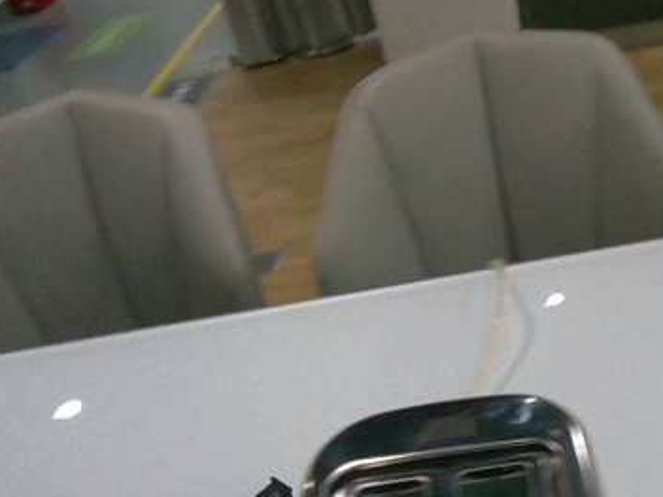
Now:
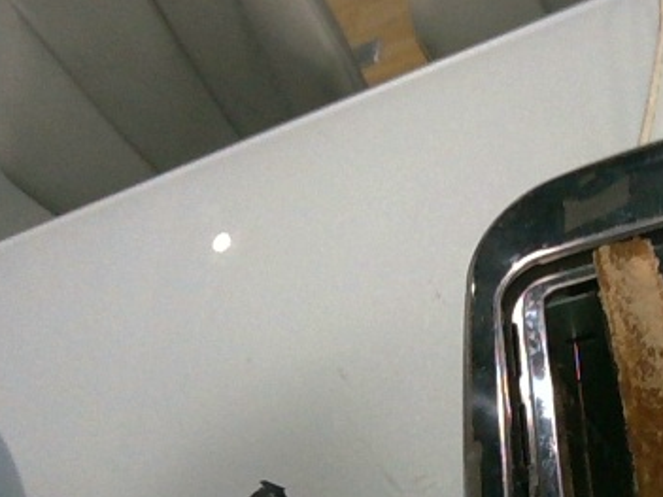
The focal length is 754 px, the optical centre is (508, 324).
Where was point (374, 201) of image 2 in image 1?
[248, 402]
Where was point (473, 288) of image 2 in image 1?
[308, 478]
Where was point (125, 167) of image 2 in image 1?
[18, 330]
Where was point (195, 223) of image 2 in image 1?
[79, 394]
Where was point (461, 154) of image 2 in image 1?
[330, 376]
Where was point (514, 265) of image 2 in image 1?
[340, 467]
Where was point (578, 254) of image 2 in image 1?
[385, 466]
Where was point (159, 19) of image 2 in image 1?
[92, 214]
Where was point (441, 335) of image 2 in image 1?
out of view
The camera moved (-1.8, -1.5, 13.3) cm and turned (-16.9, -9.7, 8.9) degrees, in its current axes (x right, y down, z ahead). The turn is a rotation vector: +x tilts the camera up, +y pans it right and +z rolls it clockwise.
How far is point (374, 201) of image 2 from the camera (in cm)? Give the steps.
In image 1: (248, 402)
Lens distortion: small
Corrected for the turn = (248, 402) rotated by (16.9, 9.7, -8.9) degrees = (381, 208)
Disparity in x = 381 - 374 = 7 px, too small to triangulate
Estimated depth ≈ 60.9 cm
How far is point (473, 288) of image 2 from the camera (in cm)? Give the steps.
In image 1: (308, 478)
Lens distortion: small
Corrected for the turn = (308, 478) rotated by (16.9, 9.7, -8.9) degrees = (451, 271)
Disparity in x = 451 - 473 = -22 px
Pixels from centre = 451 - 508 = -57 px
Depth = (focal length * move right - pixels from centre * move ahead) / disparity = (754 * (-1.8) - (-57) * 13.3) / (-22) = (-1357.2 - (-758.1)) / (-22) = -599.1 / (-22) = 27.2 cm
